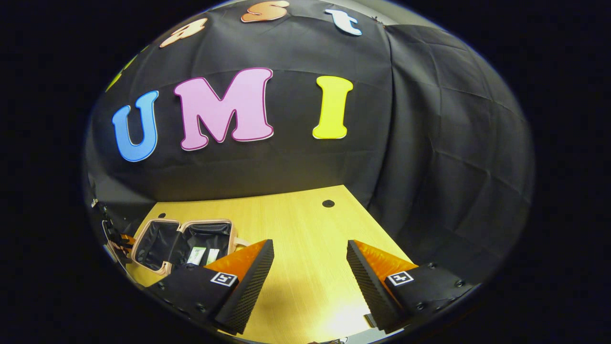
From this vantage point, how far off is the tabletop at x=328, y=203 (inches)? 26.9 in
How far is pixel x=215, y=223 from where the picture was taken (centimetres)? 44.9 cm
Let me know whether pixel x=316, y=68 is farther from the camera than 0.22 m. Yes
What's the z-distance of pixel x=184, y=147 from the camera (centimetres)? 42.3 cm
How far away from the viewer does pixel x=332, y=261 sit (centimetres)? 38.9 cm
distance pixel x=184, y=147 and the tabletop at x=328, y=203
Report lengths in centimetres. 66.2 cm
